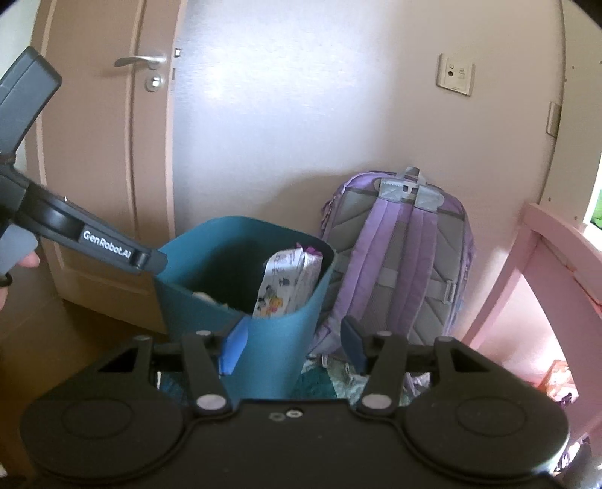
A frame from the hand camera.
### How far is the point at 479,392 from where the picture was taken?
about 5.3 centimeters

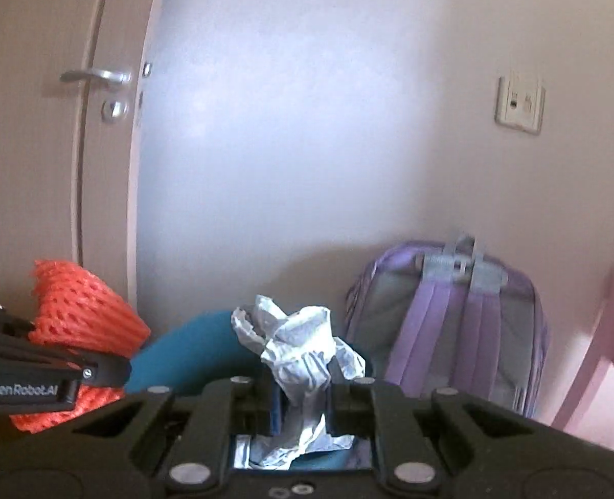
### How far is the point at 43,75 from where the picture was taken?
about 60.5 centimeters

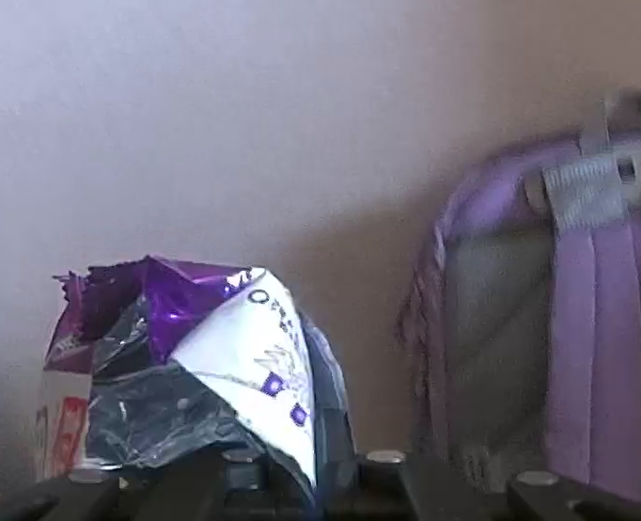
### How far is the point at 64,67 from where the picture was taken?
about 53.5 centimeters

